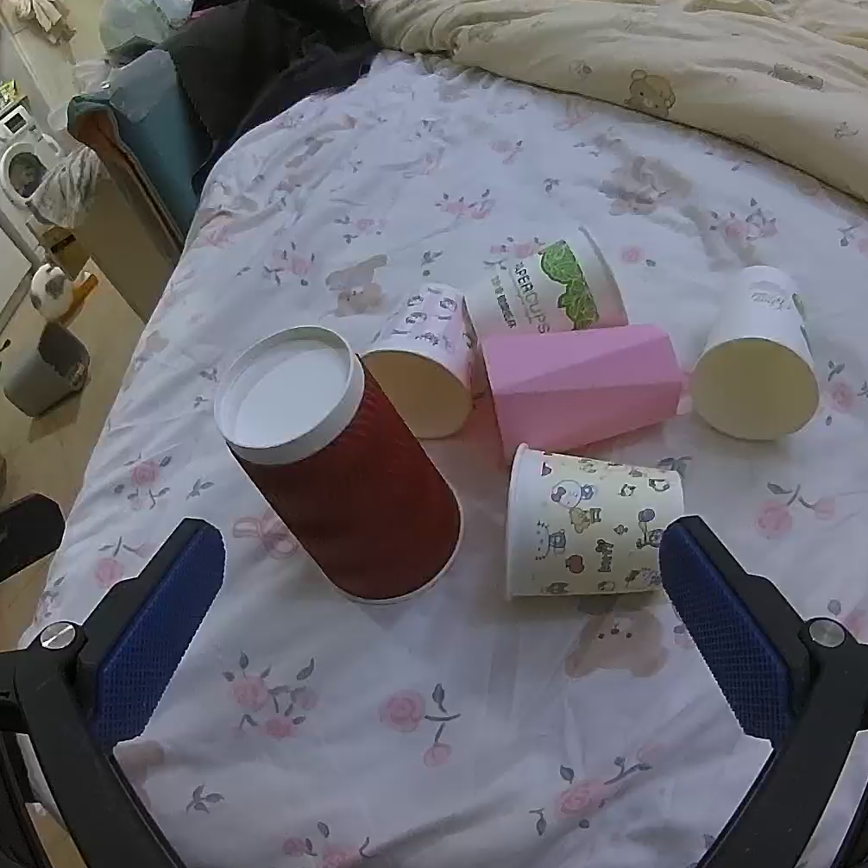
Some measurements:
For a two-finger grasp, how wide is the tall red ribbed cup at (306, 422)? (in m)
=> 0.062 m
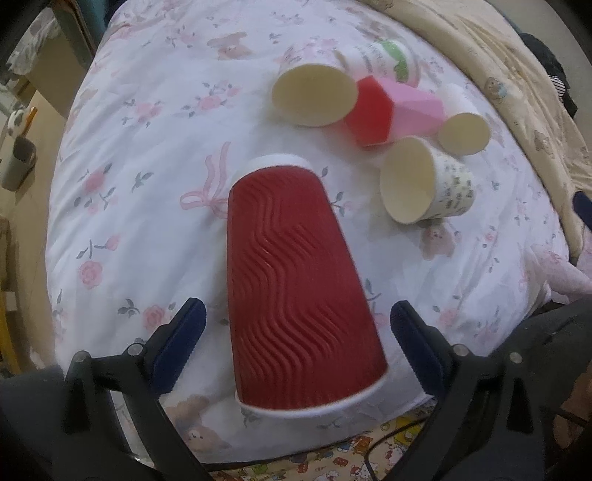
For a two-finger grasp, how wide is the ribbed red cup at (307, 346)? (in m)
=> 0.064 m
